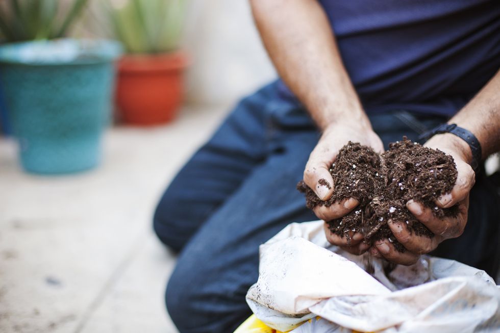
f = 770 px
(1) In this photo, does the terracotta pot @ (x=150, y=87) lie less than 5000 mm from the point the shot was taken from? Answer yes or no.
Solution: yes
(2) Determine the additional camera distance of pixel (x=27, y=279) over pixel (x=467, y=35). Answer in millimeters. Use a full sentence.
Solution: Subtracting the depth of pixel (x=467, y=35) from that of pixel (x=27, y=279) gives 244 mm.
(3) Which of the soil clump and pixel (x=344, y=86) is the camera farther from? Use a full sentence.
Solution: Between the soil clump and pixel (x=344, y=86), the more distant from the lens is pixel (x=344, y=86).
(4) How far away from the viewer does pixel (x=300, y=53) sit, in millimeters? Use a full sentence.
Solution: The camera sees pixel (x=300, y=53) at a depth of 1176 mm.
(5) Can you estimate how far the terracotta pot @ (x=150, y=87) is from the soil clump @ (x=385, y=187), in millimeters? Use a full sentence.
Solution: The estimated distance from the terracotta pot @ (x=150, y=87) to the soil clump @ (x=385, y=187) is 1536 mm.
